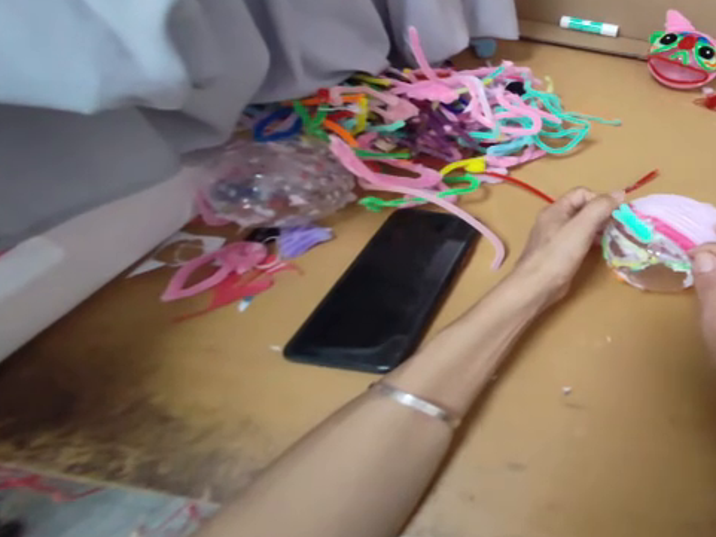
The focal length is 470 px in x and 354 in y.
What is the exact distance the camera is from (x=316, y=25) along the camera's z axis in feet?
1.333

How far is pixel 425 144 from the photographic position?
1.558ft

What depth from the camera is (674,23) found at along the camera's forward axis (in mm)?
462

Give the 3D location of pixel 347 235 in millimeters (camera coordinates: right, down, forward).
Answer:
(-12, -36, 477)

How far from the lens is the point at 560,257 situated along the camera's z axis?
31.5cm

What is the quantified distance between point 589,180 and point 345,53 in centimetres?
27.8

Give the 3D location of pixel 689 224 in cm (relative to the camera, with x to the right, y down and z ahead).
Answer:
(21.4, -2.6, 28.7)

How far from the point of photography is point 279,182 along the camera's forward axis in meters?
0.442

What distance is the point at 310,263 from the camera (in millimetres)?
470

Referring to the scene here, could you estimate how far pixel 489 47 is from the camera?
2.127 ft

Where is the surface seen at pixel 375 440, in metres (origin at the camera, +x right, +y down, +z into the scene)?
(0.014, 0.116, 0.311)

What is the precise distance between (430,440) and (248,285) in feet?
0.742

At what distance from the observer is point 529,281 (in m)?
0.322

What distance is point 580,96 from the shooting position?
554mm
